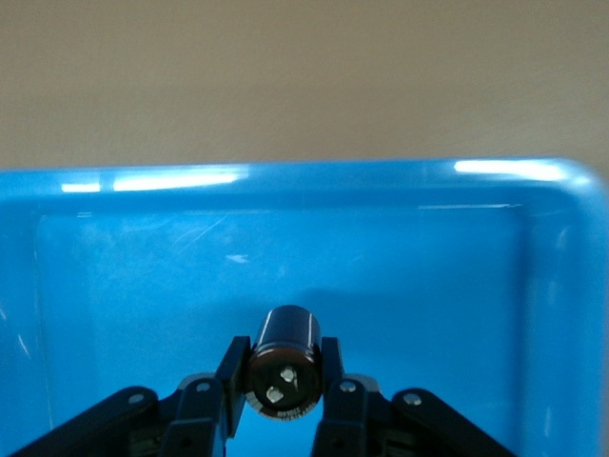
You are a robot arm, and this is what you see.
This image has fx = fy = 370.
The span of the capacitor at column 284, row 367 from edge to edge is 2.6 cm.
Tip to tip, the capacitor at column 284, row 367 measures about 4.7 cm.
